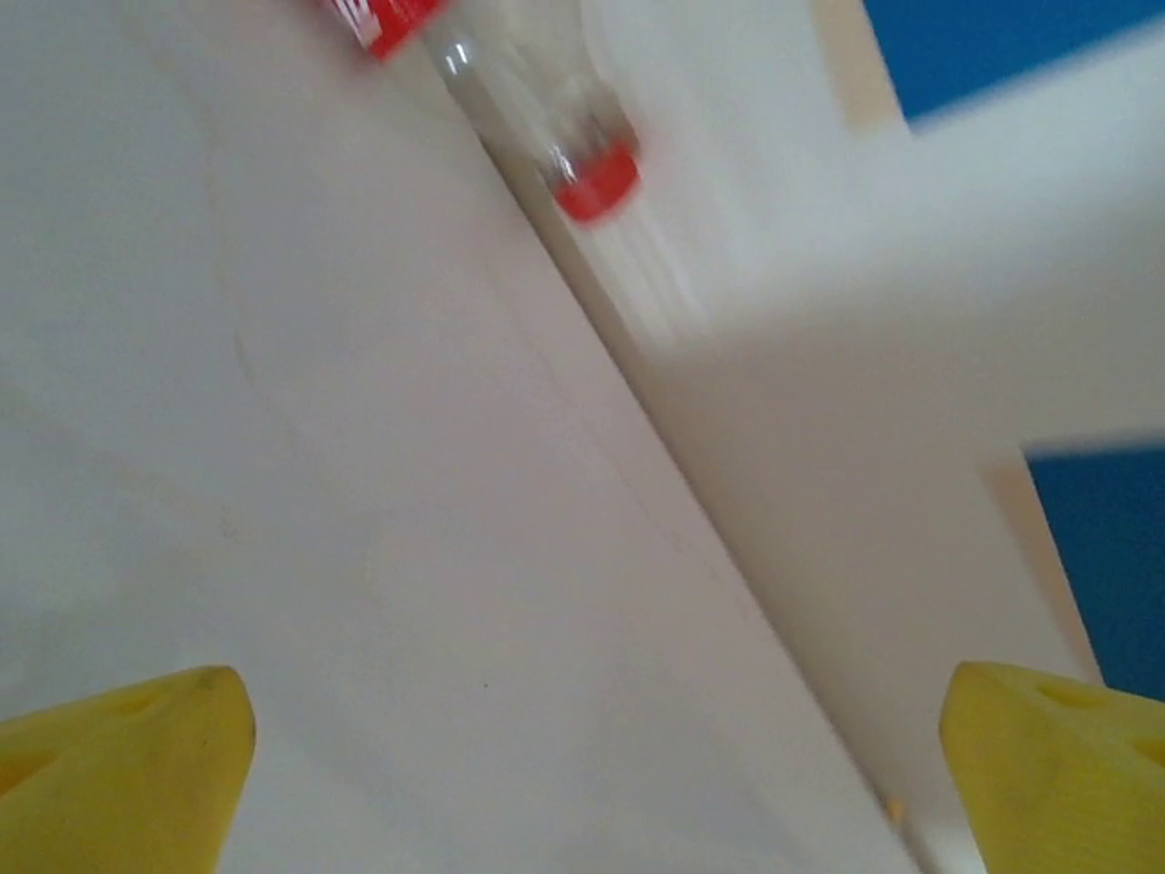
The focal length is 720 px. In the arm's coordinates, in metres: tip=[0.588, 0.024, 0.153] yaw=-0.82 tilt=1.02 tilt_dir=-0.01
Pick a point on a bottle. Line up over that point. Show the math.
Bottle: pixel (512, 59)
Where the gripper would land: (219, 652)
Error right in the picture ≈ 0.066 m
Error up in the picture ≈ 0.192 m
Picture right, in the arm's axes = (cos(yaw), sin(yaw)) = (cos(-0.82), sin(-0.82)) = (0.682, -0.731)
Picture up, in the arm's axes = (-sin(yaw), cos(yaw)) = (0.731, 0.682)
Move = error right · picture right + error up · picture up = 0.066 · (0.682, -0.731) + 0.192 · (0.731, 0.682) = (0.185, 0.083) m
Goal = tip + move = (0.588, 0.024) + (0.185, 0.083) = (0.773, 0.107) m
Length of the move = √(0.185² + 0.083²) = 0.203 m
Lined up before the move (within 0.02 m)? 0.203 ≥ 0.02, so no
